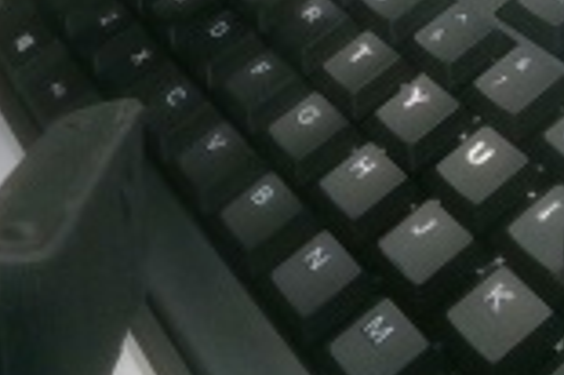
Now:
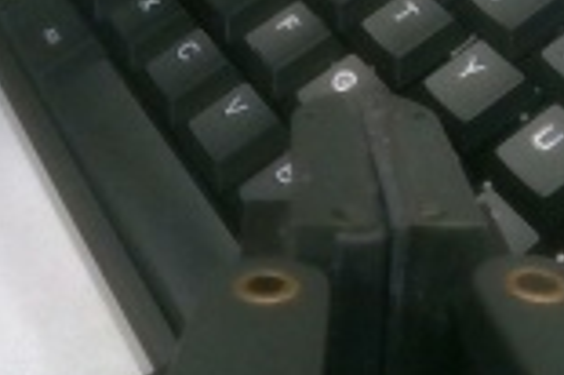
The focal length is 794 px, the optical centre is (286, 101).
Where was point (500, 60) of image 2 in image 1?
[440, 90]
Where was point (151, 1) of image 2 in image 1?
[142, 55]
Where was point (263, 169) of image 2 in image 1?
[239, 195]
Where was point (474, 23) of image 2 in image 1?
[418, 61]
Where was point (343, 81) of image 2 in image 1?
[307, 116]
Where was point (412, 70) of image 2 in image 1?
[366, 103]
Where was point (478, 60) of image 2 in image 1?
[421, 91]
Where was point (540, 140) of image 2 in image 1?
[473, 156]
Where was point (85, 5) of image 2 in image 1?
[86, 61]
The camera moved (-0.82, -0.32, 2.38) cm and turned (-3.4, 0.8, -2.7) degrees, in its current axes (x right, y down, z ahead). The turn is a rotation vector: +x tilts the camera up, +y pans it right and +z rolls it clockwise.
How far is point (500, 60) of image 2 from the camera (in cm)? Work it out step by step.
Same point in image 1: (440, 90)
Lens distortion: small
With the camera's turn undone = (440, 90) rotated by (3.4, -0.8, 2.7) degrees = (430, 50)
Disparity in x = 430 - 500 = -70 px
Pixels from centre = 430 - 286 = 144 px
Depth = (focal length × move right - pixels from centre × move ahead) / disparity = (794 × (-0.82) - 144 × 2.38) / (-70) = (-651.08 - 342.72) / (-70) = -993.8 / (-70) = 14.2 cm
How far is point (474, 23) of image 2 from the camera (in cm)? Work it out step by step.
Same point in image 1: (418, 61)
Lens distortion: small
With the camera's turn undone = (418, 61) rotated by (3.4, -0.8, 2.7) degrees = (410, 20)
Disparity in x = 410 - 474 = -64 px
Pixels from centre = 410 - 286 = 124 px
Depth = (focal length × move right - pixels from centre × move ahead) / disparity = (794 × (-0.82) - 124 × 2.38) / (-64) = (-651.08 - 295.12) / (-64) = -946.2 / (-64) = 14.8 cm
